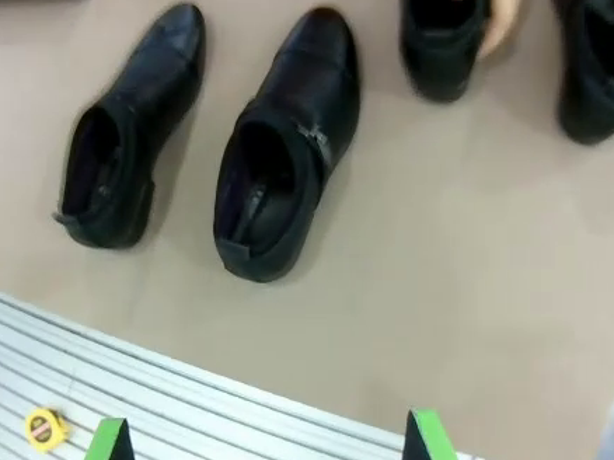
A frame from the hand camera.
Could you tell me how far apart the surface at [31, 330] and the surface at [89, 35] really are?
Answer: About 0.411 meters.
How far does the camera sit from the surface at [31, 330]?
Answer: About 0.640 meters.
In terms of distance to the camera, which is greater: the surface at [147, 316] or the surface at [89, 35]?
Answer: The surface at [89, 35].
